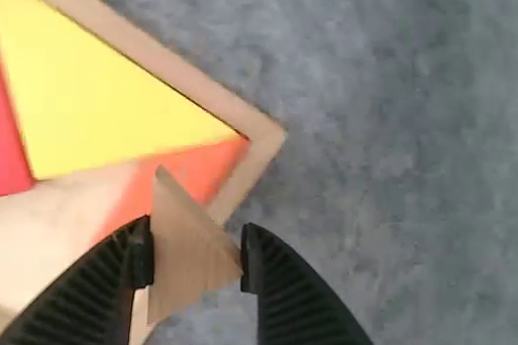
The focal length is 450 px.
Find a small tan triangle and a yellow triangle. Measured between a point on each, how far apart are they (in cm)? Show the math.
Small tan triangle: pixel (196, 254), depth ≈ 11.7 cm
Yellow triangle: pixel (91, 110), depth ≈ 15.1 cm
Offset across the image ≈ 5.5 cm
Depth offset = 15.1 − 11.7 = 3.4 cm
Straight-line distance = √(offset across the image² + depth offset²) = √(5.5² + 3.4²) = 6.5 cm
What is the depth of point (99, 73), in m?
0.15
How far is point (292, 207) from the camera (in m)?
0.17
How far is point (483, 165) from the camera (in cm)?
18.1
